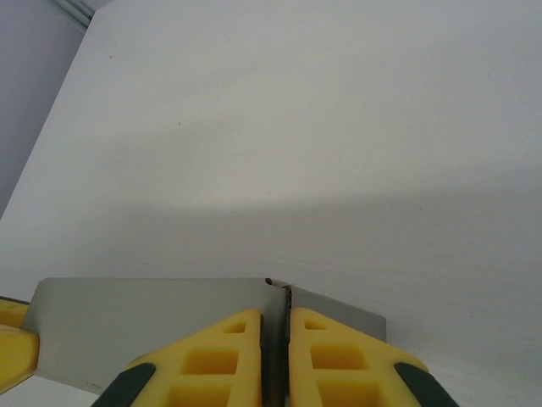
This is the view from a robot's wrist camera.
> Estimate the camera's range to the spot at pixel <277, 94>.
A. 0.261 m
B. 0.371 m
A
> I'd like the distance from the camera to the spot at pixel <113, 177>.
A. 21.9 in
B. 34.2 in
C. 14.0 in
C
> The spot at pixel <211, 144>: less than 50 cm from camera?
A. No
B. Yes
B
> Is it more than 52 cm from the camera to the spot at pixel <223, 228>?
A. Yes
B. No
B
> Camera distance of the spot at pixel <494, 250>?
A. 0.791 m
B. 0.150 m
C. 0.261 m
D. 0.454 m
B
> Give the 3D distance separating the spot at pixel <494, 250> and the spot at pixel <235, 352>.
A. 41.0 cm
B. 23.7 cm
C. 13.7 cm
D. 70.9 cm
C
